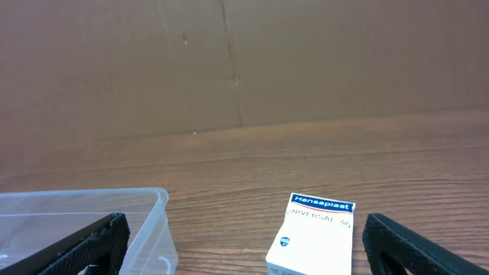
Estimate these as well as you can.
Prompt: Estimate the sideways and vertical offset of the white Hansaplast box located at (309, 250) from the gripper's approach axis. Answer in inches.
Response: The gripper should go 2.6 inches right and 5.3 inches down.

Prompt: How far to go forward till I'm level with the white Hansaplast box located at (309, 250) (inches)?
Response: About 4.1 inches, forward only.

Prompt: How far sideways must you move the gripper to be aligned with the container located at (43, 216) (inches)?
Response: Just about 10.3 inches left.

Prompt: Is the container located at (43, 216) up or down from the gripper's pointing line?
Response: In the end effector's frame, pointing straight at the container located at (43, 216) requires the gripper to move down.

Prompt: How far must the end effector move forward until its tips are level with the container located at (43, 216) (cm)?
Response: That'd be 17.6 centimetres.

